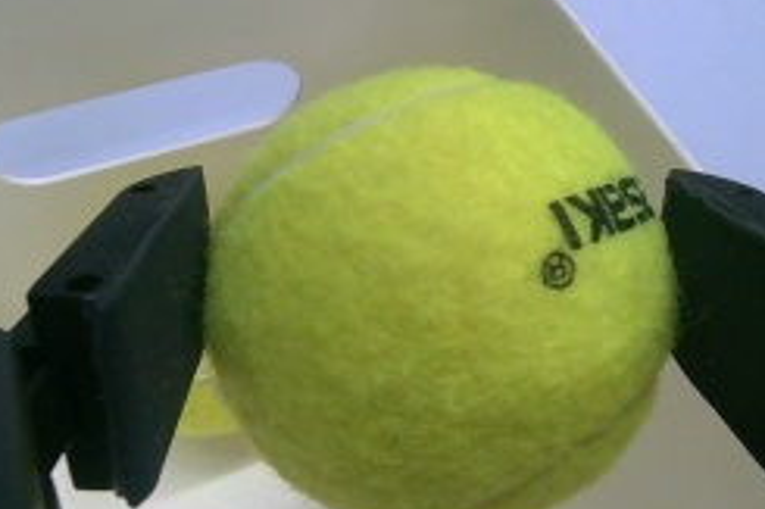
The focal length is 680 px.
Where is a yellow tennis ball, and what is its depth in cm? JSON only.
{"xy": [438, 301], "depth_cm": 8.4}
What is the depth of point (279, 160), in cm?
9.8
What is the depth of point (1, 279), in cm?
18.4
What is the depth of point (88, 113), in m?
0.288
